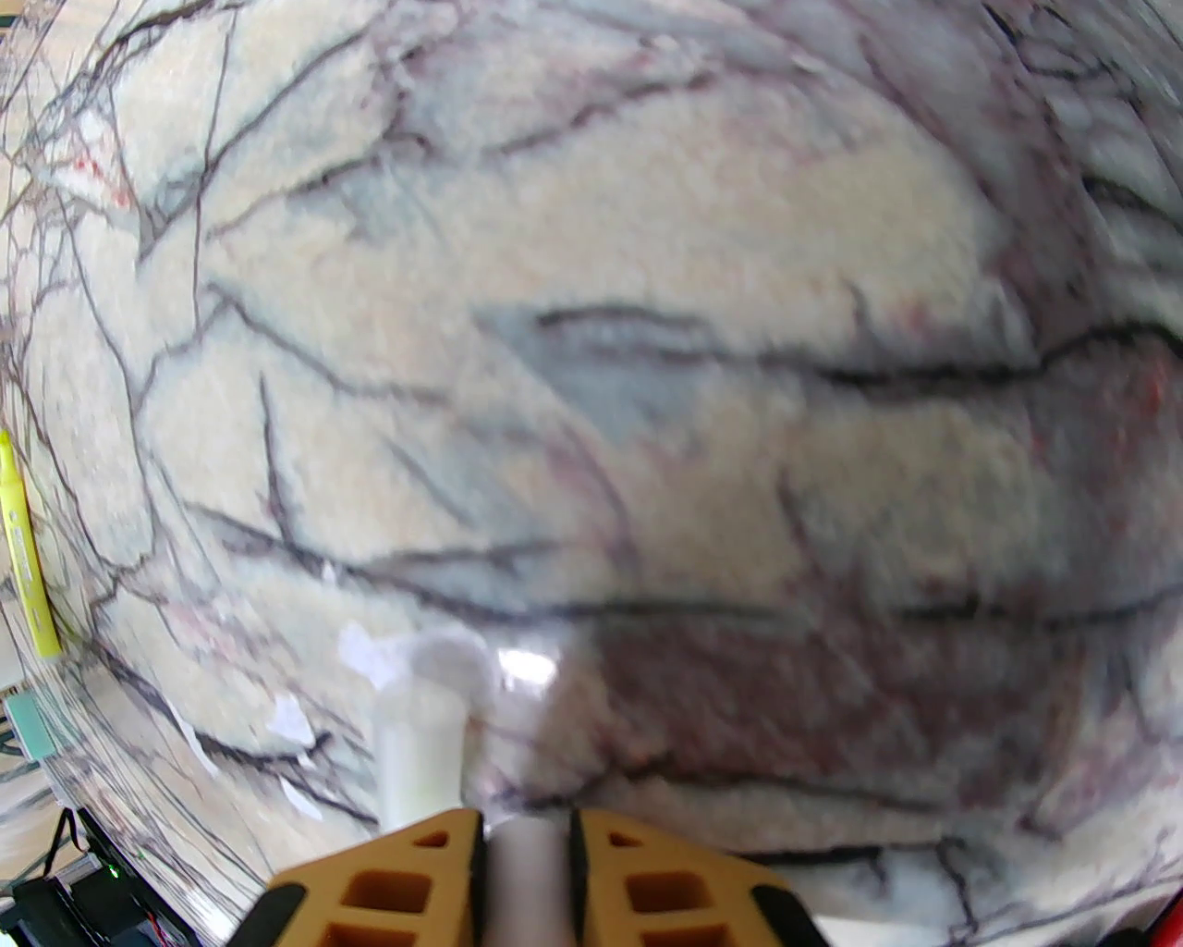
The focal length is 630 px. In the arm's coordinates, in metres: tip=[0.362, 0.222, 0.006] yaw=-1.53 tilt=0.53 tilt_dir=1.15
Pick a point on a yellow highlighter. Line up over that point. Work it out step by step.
Yellow highlighter: pixel (14, 504)
Where the gripper would land: (559, 773)
Offset right in the picture ≈ -0.285 m
Offset up in the picture ≈ 0.008 m
Picture right, in the arm's axes = (cos(yaw), sin(yaw)) = (cos(-1.53), sin(-1.53)) = (0.041, -0.999)
Picture up, in the arm's axes = (-sin(yaw), cos(yaw)) = (0.999, 0.041)
Move = offset right × picture right + offset up × picture up = -0.285 × (0.041, -0.999) + 0.008 × (0.999, 0.041) = (-0.004, 0.285) m
New position = tip + move = (0.362, 0.222) + (-0.004, 0.285) = (0.358, 0.507) m
Distance to move = √((-0.004)² + 0.285²) = 0.285 m
Already lined up (within 0.02 m)? 0.285 ≥ 0.02, so no
